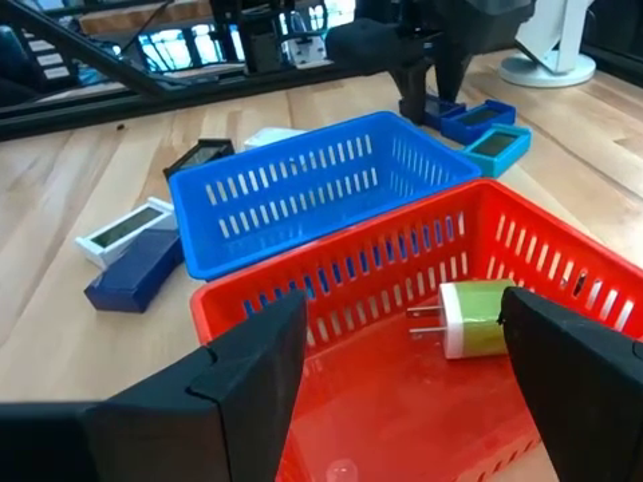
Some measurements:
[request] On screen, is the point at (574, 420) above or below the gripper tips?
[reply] below
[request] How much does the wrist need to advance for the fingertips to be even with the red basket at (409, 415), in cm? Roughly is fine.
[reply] about 5 centimeters
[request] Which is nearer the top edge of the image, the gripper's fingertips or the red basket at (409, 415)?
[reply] the gripper's fingertips
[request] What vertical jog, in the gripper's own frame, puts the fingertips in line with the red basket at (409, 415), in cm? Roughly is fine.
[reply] down by 8 centimeters
